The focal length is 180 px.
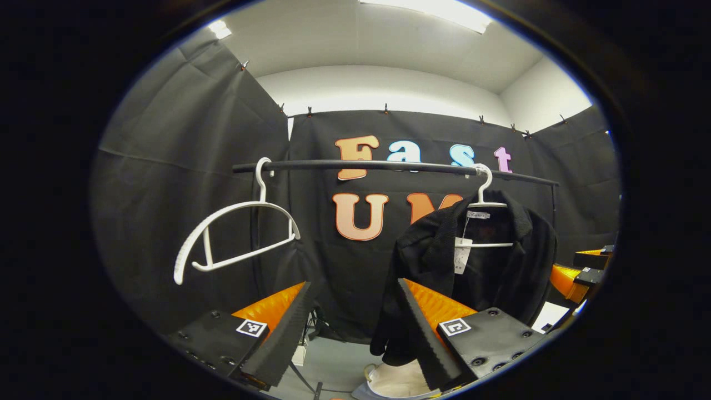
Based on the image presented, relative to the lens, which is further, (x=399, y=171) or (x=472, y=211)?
(x=399, y=171)

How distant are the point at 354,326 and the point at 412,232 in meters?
1.165

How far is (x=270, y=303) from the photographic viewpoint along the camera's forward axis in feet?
0.305

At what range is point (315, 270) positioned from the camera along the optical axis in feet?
3.395

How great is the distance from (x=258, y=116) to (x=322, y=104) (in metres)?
0.723

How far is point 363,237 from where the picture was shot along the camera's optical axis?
100.6cm

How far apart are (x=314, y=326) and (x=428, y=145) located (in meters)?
1.686

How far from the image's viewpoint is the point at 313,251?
1.043 meters

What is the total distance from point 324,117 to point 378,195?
77.3 centimetres

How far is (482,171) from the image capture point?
304mm

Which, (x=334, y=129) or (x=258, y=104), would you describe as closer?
(x=258, y=104)

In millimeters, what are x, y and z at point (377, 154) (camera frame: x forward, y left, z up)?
(1070, -138, 339)

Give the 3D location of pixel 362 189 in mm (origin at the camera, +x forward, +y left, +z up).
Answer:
(1029, -41, 84)

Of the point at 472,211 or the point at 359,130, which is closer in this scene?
the point at 472,211

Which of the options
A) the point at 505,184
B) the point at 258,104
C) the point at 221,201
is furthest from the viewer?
the point at 505,184

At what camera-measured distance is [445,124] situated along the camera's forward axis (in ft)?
3.485

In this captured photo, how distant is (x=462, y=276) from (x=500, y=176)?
276 millimetres

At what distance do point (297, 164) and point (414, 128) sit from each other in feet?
3.520

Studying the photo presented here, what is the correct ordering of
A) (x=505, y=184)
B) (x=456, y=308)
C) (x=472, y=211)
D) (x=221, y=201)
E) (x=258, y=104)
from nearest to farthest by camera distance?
(x=456, y=308) < (x=472, y=211) < (x=221, y=201) < (x=258, y=104) < (x=505, y=184)

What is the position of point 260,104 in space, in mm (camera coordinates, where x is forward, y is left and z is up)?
(719, 509, 600)

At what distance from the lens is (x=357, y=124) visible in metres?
1.129

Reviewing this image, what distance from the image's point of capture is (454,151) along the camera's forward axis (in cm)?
101.5

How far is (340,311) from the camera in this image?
1.041m
